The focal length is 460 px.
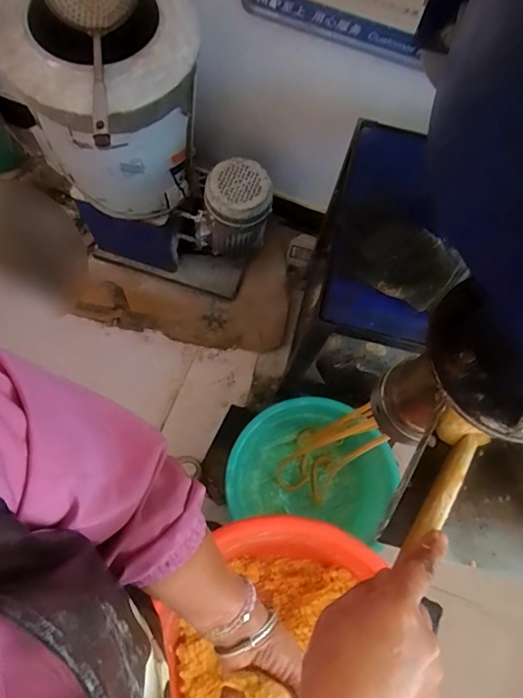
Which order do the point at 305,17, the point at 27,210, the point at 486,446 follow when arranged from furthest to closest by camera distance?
the point at 27,210 → the point at 305,17 → the point at 486,446

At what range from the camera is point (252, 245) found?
128.0 cm

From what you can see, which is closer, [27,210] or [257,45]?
[257,45]

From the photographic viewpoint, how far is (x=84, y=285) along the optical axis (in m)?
1.410

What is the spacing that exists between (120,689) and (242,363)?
1.198 m

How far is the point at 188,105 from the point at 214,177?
24.4 cm

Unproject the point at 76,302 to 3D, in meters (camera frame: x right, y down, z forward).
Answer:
(-0.559, -0.141, 1.401)

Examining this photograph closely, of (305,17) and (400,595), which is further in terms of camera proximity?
(305,17)

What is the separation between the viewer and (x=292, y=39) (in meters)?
1.034

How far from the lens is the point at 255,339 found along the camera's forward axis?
54.71 inches

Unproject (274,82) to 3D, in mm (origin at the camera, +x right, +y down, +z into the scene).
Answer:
(31, -652, 1137)

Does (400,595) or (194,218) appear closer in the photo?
(400,595)

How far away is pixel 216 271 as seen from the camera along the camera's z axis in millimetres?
1428

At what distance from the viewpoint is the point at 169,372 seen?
4.487ft

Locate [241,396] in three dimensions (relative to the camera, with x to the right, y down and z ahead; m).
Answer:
(-0.058, 0.138, 1.350)

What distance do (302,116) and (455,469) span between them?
1097 mm

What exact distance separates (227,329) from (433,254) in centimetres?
78.4

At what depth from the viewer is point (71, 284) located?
1410mm

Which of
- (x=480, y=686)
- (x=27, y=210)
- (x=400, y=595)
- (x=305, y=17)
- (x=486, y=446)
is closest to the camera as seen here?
(x=400, y=595)

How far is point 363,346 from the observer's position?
108.6 centimetres

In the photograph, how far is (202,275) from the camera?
1420mm

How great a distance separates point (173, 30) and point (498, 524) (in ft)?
2.794

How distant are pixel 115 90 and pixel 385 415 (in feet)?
2.205
